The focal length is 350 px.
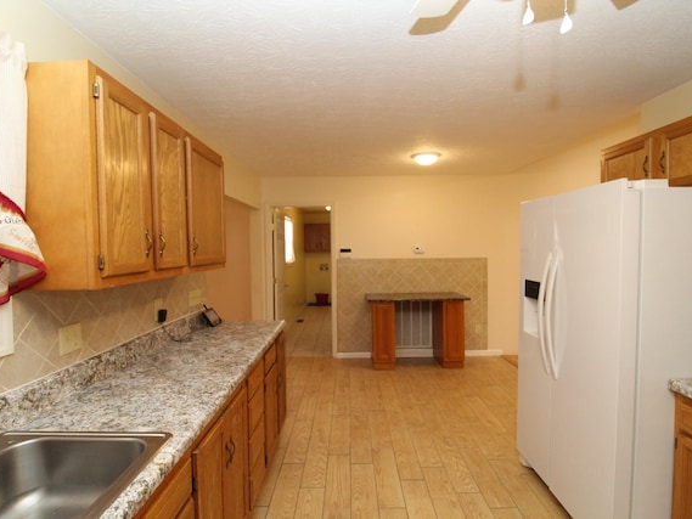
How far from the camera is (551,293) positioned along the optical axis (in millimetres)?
1819

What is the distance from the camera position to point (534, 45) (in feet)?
5.47

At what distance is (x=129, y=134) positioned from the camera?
4.45 feet

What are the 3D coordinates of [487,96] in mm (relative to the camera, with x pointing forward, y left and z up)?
(2202, -894, 1031)

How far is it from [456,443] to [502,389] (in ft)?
3.99

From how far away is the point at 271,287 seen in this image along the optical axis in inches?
186

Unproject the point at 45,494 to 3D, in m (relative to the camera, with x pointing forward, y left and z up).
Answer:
(1.09, 0.92, -0.72)

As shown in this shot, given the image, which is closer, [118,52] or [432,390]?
[118,52]

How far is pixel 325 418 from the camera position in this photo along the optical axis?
2984 mm

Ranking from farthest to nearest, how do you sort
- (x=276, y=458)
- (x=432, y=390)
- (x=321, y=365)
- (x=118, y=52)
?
1. (x=321, y=365)
2. (x=432, y=390)
3. (x=276, y=458)
4. (x=118, y=52)

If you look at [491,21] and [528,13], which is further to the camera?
[491,21]

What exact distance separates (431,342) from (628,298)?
3.29 m

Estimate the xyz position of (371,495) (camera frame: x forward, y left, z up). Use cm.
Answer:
(207, -15, -139)

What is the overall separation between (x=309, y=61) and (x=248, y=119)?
3.07 feet

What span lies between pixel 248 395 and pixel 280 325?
3.02ft

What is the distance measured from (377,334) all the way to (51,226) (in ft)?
11.3

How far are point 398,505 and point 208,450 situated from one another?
1.30 metres

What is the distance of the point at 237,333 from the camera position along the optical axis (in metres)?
2.41

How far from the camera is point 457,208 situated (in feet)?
15.1

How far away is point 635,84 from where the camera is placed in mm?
2052

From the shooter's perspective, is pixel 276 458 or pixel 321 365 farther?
pixel 321 365

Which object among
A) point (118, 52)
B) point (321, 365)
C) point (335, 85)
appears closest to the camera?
point (118, 52)

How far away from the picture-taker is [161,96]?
7.23ft
